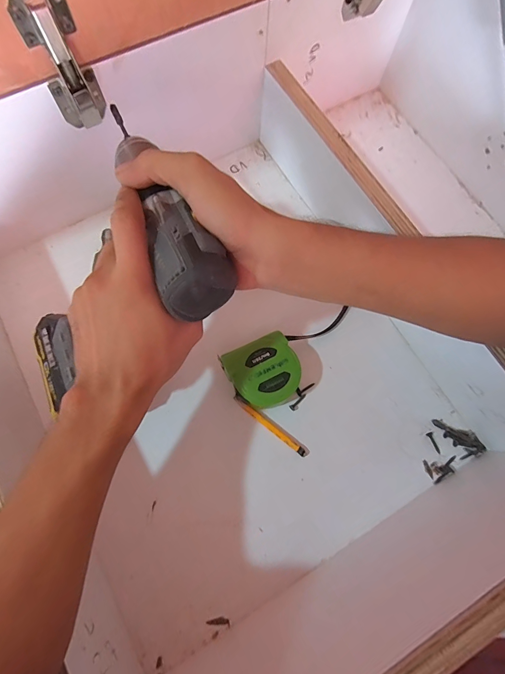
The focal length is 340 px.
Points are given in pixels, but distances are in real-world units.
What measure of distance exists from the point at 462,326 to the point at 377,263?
0.318 feet

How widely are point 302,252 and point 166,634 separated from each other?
1.215ft

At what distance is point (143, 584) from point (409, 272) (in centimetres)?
37.2

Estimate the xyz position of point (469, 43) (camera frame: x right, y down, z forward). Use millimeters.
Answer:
(239, -324, 389)

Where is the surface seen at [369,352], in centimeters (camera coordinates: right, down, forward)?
(13.8, 1.8, 40.6)

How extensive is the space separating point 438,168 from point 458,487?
41.7 centimetres

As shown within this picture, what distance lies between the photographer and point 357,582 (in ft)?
1.083

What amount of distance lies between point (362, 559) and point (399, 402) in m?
0.168

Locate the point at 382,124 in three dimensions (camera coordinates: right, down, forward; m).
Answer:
(0.189, -0.309, 0.507)

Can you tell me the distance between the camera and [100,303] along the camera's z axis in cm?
23.0

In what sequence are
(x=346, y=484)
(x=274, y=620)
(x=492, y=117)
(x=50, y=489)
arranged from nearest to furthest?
(x=50, y=489) < (x=274, y=620) < (x=346, y=484) < (x=492, y=117)

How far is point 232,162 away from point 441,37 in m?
0.281

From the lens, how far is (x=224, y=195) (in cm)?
22.4

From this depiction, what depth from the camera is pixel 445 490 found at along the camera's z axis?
36.3 centimetres

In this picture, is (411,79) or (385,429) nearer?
(385,429)

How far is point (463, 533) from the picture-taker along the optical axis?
13.63 inches

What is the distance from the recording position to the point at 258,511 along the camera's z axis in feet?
1.157

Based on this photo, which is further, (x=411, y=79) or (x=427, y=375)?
(x=411, y=79)

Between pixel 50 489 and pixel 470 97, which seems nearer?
pixel 50 489

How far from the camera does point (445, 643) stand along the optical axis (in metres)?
0.191

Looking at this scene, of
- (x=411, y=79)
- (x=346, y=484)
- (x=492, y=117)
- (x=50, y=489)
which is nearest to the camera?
(x=50, y=489)

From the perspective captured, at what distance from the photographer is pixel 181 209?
0.236 metres

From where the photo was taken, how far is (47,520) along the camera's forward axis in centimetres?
20.4
